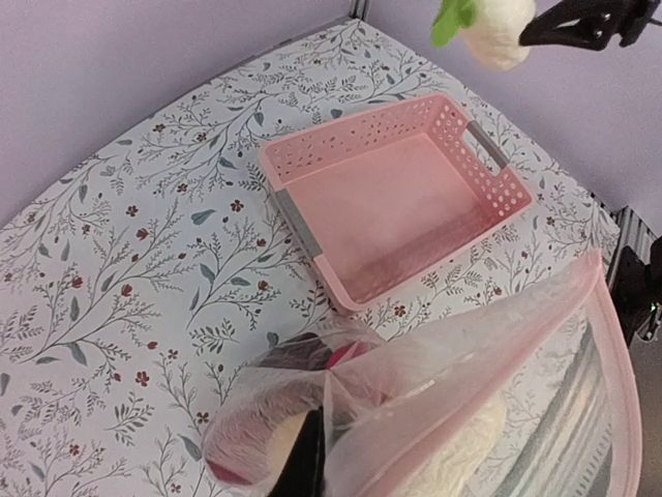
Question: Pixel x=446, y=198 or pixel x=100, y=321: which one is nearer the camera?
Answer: Going with pixel x=100, y=321.

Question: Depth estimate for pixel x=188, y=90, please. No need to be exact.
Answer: The camera is 21 inches from pixel x=188, y=90.

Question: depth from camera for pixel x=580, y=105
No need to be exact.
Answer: I'd estimate 20 inches.

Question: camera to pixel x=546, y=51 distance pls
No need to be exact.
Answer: Around 19 inches.

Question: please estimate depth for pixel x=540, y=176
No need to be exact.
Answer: 21 inches from the camera.

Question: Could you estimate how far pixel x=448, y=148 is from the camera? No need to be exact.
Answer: Close to 20 inches.

